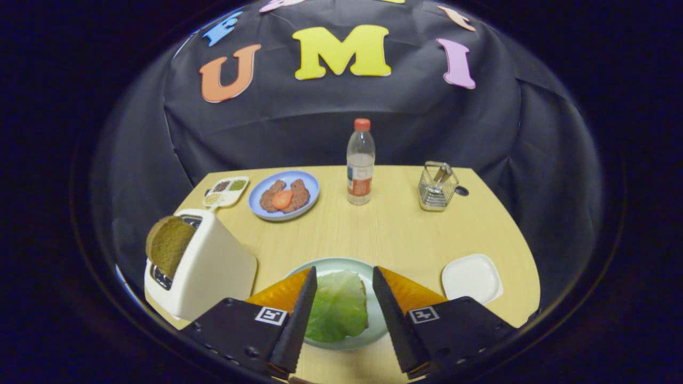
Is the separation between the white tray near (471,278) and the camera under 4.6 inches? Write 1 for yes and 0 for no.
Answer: 0
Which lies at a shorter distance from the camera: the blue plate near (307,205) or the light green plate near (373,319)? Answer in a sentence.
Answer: Comparing how far the blue plate near (307,205) and the light green plate near (373,319) are from the camera, the nearer is the light green plate.
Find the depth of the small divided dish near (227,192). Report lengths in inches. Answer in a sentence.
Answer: Looking through the camera, the small divided dish near (227,192) is about 18 inches away.
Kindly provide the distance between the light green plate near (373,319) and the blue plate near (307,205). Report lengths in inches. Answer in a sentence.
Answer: The distance separating the light green plate near (373,319) and the blue plate near (307,205) is roughly 12 inches.
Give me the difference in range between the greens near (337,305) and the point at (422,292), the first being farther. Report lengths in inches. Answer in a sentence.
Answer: Depth-wise, the greens near (337,305) exceeds the point at (422,292) by 5 inches.
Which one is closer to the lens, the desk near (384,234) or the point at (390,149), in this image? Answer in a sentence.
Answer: Of the desk near (384,234) and the point at (390,149), the camera is closer to the desk near (384,234).
